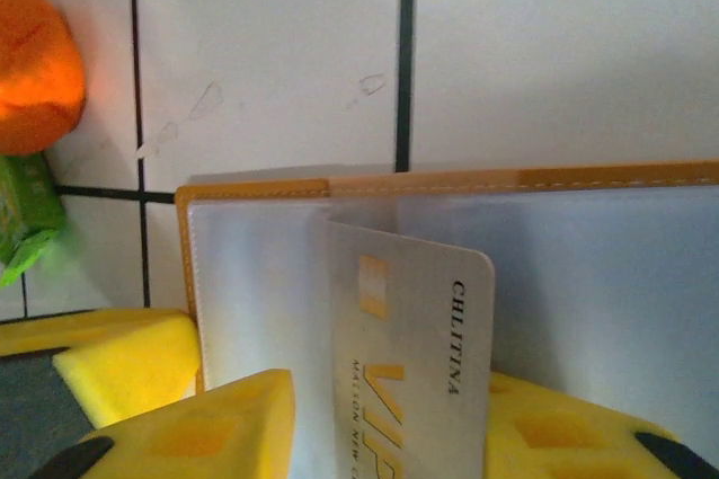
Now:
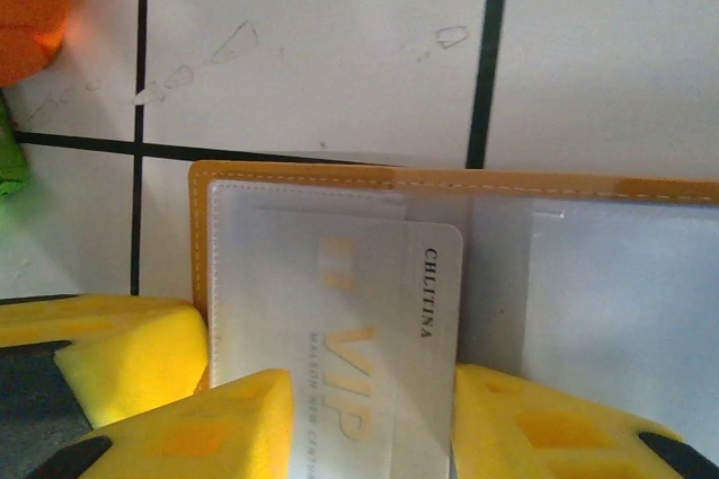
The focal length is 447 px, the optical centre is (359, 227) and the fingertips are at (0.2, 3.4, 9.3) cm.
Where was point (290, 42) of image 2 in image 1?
[247, 97]
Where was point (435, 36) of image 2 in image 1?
[360, 85]
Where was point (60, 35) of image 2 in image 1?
[78, 103]
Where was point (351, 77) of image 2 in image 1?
[297, 124]
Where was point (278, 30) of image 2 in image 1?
[238, 88]
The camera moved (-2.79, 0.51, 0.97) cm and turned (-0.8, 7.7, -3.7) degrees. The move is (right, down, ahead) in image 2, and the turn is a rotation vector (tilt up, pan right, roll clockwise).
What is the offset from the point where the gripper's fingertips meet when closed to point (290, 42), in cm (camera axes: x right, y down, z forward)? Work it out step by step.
Match in image 1: (247, 97)
Lens distortion: small
Without the rotation = (247, 97) rotated by (0.8, -7.7, 3.7) degrees = (189, 75)
Disparity in x = 189 - 290 = -101 px
Pixels from centre = 189 - 359 = -170 px
Depth = (focal length × move right - pixels from centre × move ahead) / disparity = (447 × (-2.79) - (-170) × 0.97) / (-101) = (-1247.13 - (-164.9)) / (-101) = -1082.23 / (-101) = 10.7 cm
Right of the camera = (x - centre x) × depth / focal length = (290 - 359) × 10.7 / 447 = -1.7 cm
Down from the camera = (y - centre y) × depth / focal length = (42 - 227) × 10.7 / 447 = -4.4 cm
From the fingertips = (right, down, depth) - fingertips = (-1.7, -4.4, 10.7) - (0.2, 3.4, 9.3) = (-1.9, -7.8, 1.4) cm
Between the fingers? no
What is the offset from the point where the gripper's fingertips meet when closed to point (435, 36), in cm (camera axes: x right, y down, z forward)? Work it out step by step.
Match in image 1: (360, 85)
Lens distortion: small
Without the rotation = (360, 85) rotated by (0.8, -7.7, 3.7) degrees = (309, 75)
Disparity in x = 309 - 435 = -126 px
Pixels from centre = 309 - 359 = -50 px
Depth = (focal length × move right - pixels from centre × move ahead) / disparity = (447 × (-2.79) - (-50) × 0.97) / (-126) = (-1247.13 - (-48.5)) / (-126) = -1198.63 / (-126) = 9.5 cm
Right of the camera = (x - centre x) × depth / focal length = (435 - 359) × 9.5 / 447 = 1.6 cm
Down from the camera = (y - centre y) × depth / focal length = (36 - 227) × 9.5 / 447 = -4.1 cm
From the fingertips = (right, down, depth) - fingertips = (1.6, -4.1, 9.5) - (0.2, 3.4, 9.3) = (1.4, -7.5, 0.2) cm
Between the fingers? no
